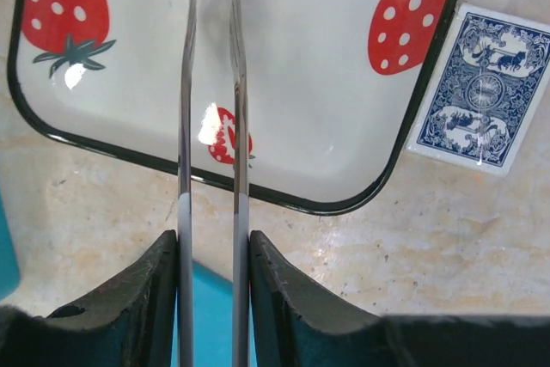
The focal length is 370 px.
Thinking about the tweezers at pixel (186, 330), would the strawberry-print tray at pixel (345, 35) need to go farther away from the camera or closer to the camera to end up in the same spot?
closer

From the camera's viewpoint, is the strawberry-print tray at pixel (345, 35) to the left of the gripper?
no

If the robot picked up the strawberry-print tray at pixel (345, 35), which horizontal direction would it need to carry it to reach the tweezers at pixel (186, 330)?
left

In the image, is the tweezers at pixel (186, 330) down or up with respect to the strawberry-print tray at pixel (345, 35)?
down

